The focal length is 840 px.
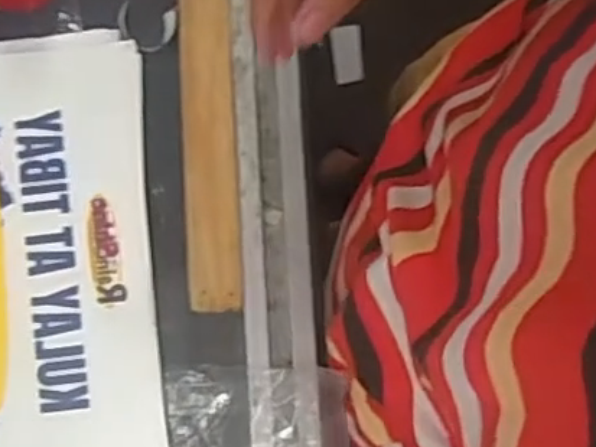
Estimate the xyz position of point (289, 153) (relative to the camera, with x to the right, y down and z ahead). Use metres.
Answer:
(-0.009, -0.053, 0.637)

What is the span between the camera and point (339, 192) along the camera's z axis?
1.43m

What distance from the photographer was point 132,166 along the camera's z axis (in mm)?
615

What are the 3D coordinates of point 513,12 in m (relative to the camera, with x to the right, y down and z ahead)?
(0.144, -0.144, 0.598)

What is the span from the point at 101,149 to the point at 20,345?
15.6 centimetres

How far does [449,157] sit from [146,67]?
0.27 meters

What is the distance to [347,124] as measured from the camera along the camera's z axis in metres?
1.41

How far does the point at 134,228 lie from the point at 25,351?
11.9 cm

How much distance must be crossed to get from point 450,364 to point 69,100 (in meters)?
0.37

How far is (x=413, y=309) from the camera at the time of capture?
498 mm

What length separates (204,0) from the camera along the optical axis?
0.64m

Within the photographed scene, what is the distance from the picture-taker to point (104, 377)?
0.58m

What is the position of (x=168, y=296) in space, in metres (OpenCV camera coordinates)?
(-0.105, 0.058, 0.659)

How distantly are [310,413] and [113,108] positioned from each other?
10.47 inches

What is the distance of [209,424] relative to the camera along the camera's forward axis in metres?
0.61

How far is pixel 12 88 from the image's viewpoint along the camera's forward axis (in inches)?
23.87

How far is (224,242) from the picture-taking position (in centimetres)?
60.1
